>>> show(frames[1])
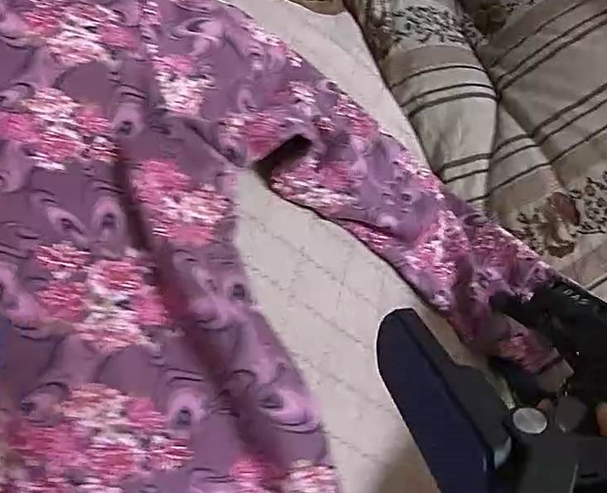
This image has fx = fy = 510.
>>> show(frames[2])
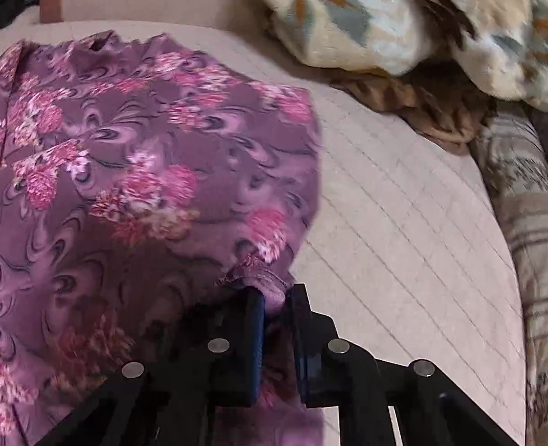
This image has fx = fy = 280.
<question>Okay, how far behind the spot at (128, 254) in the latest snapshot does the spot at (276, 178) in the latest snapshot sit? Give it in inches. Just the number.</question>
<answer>1.7</answer>
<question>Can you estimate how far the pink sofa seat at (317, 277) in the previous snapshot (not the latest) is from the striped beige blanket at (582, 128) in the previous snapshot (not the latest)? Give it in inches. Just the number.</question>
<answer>12.7</answer>
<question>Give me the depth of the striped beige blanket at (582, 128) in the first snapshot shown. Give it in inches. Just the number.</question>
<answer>17.6</answer>
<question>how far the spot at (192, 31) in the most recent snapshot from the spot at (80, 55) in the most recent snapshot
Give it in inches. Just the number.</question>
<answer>6.7</answer>
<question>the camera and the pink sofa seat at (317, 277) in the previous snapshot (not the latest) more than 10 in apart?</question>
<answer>yes</answer>
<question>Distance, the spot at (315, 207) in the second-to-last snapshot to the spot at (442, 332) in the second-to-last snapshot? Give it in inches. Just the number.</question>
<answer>5.7</answer>
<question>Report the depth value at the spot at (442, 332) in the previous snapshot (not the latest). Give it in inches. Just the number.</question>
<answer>15.4</answer>
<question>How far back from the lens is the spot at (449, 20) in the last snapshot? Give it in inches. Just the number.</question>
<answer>7.6</answer>
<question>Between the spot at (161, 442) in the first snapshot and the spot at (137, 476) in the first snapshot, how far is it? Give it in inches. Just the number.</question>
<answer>0.8</answer>
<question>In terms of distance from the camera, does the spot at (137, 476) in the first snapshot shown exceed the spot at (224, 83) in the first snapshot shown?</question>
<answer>no</answer>
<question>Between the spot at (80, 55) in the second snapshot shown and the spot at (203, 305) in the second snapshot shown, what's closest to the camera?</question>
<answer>spot at (203, 305) in the second snapshot shown</answer>
